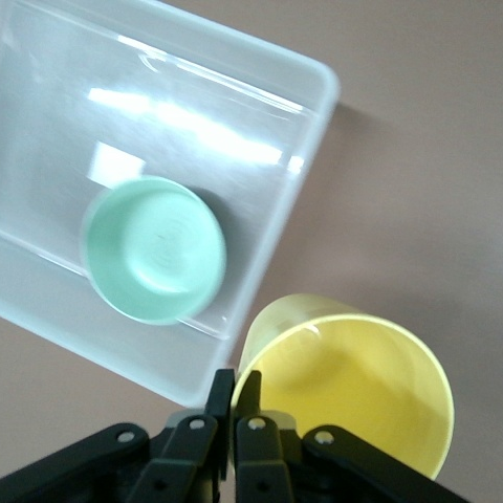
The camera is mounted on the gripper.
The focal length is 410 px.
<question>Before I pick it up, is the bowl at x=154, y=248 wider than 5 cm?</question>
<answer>Yes.</answer>
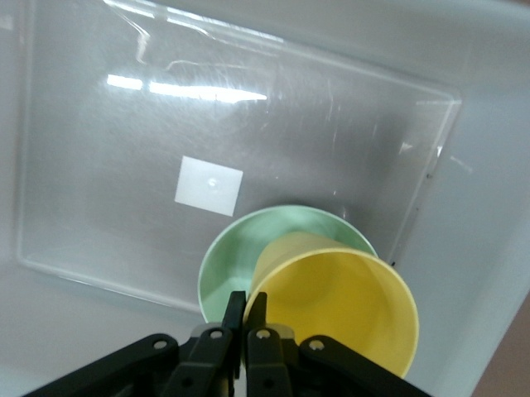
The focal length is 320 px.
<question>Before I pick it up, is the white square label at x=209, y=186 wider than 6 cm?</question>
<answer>No.</answer>
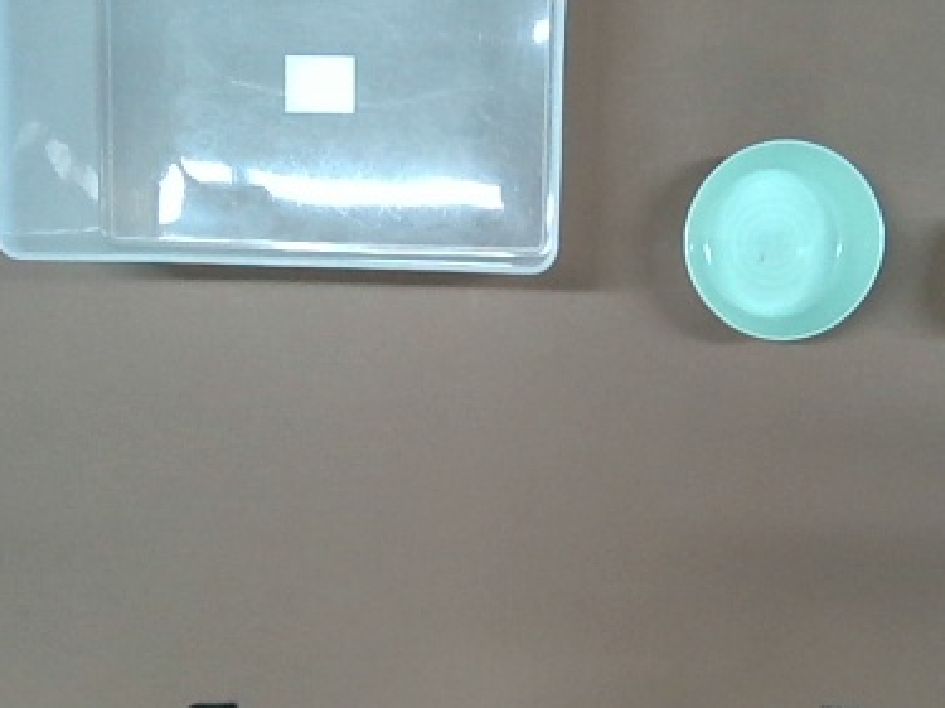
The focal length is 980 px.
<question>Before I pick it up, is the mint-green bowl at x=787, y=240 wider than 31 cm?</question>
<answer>No.</answer>
